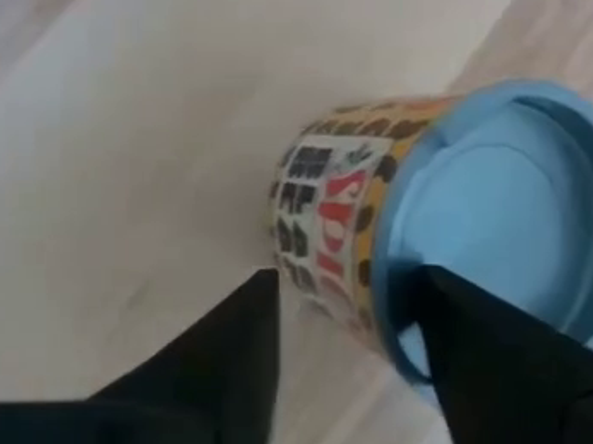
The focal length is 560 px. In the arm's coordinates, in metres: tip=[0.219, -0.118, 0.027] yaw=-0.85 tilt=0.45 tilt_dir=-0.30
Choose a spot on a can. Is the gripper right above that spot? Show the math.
Can: pixel (473, 182)
Spot straight below the gripper: (349, 292)
Gap right in the picture ≈ 0.020 m
Gap up in the picture ≈ 0.021 m
Picture right, in the arm's axes = (cos(yaw), sin(yaw)) = (cos(-0.85), sin(-0.85)) = (0.660, -0.751)
Picture up, in the arm's axes = (-sin(yaw), cos(yaw)) = (0.751, 0.660)
Move = gap right × picture right + gap up × picture up = 0.020 × (0.660, -0.751) + 0.021 × (0.751, 0.660) = (0.029, -0.001) m
Target = tip + move = (0.219, -0.118) + (0.029, -0.001) = (0.248, -0.119) m
Length of the move = √(0.029² + (-0.001)²) = 0.029 m
Lined up (within 0.02 m)? 0.029 ≥ 0.02, so no
